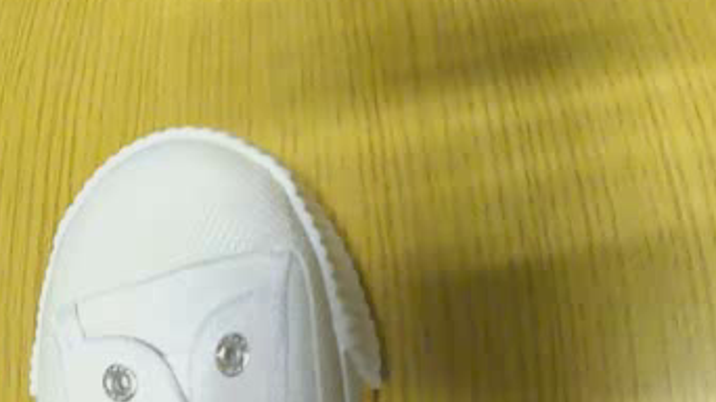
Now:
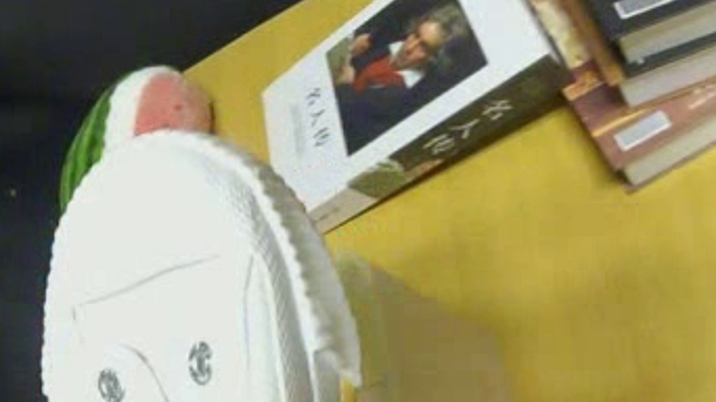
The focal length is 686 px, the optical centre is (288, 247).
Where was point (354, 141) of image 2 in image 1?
out of view
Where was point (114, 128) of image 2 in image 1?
out of view
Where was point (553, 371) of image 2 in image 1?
out of view
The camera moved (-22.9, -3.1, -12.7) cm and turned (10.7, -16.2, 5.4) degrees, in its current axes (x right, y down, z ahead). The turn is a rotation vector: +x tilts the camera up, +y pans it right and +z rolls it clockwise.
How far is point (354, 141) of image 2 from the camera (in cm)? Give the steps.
Same point in image 1: out of view, so can't triangulate
Depth ≈ 52.3 cm
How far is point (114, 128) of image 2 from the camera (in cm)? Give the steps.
Same point in image 1: out of view, so can't triangulate
Depth ≈ 62.5 cm
